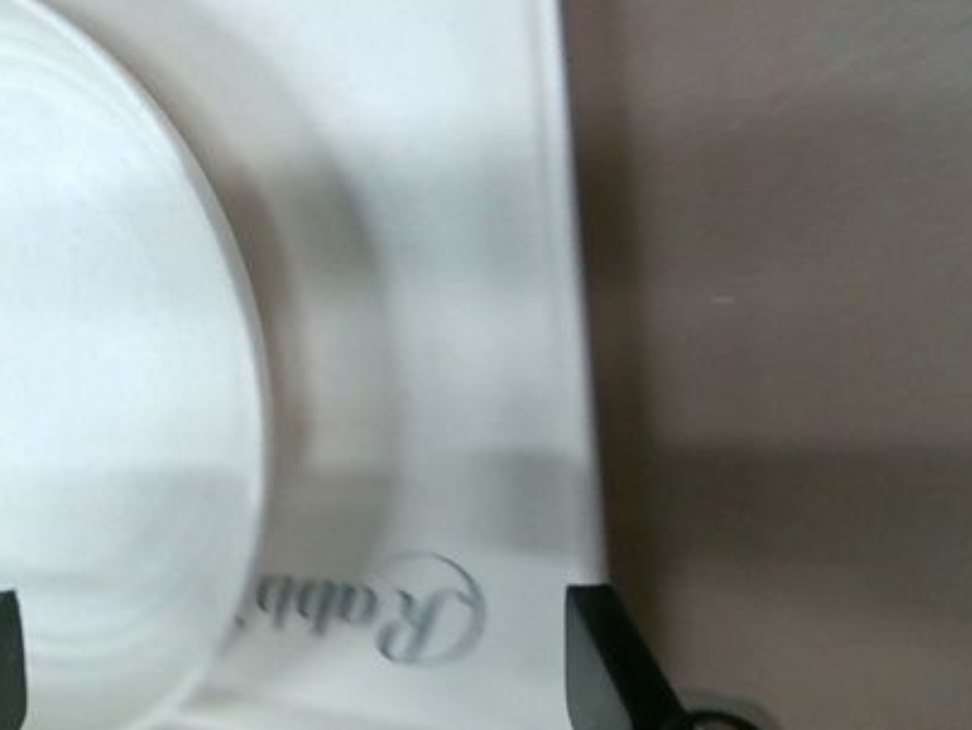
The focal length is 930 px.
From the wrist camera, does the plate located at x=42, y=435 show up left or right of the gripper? Left
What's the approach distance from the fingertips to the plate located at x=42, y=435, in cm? 9.0 centimetres
